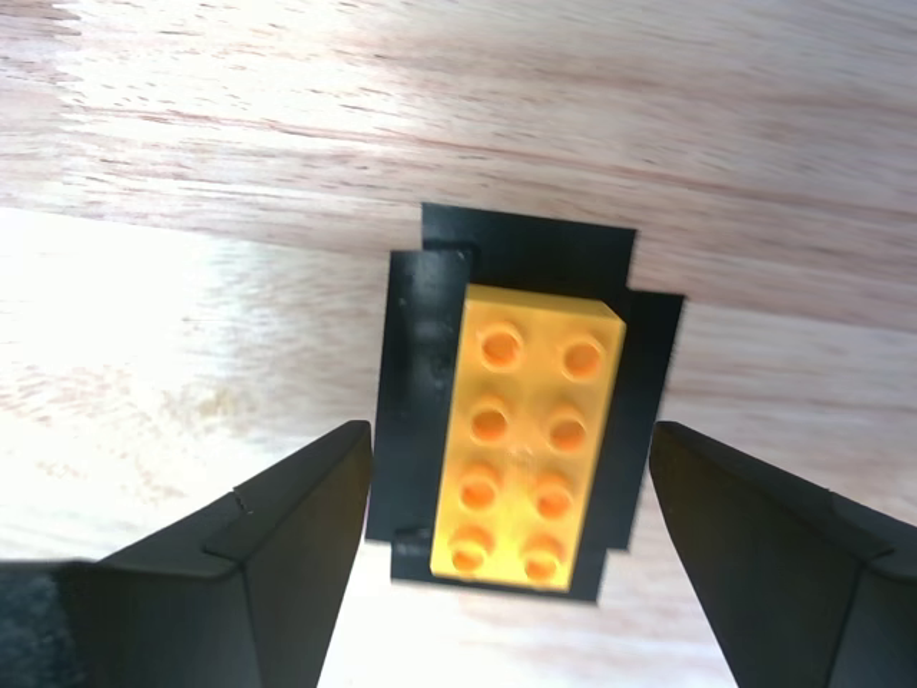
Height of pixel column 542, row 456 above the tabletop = 22 millimetres.
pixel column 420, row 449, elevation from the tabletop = 0 millimetres.
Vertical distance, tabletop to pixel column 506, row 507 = 22 millimetres.
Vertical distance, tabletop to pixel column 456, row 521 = 22 millimetres.
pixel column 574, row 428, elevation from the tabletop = 21 millimetres.
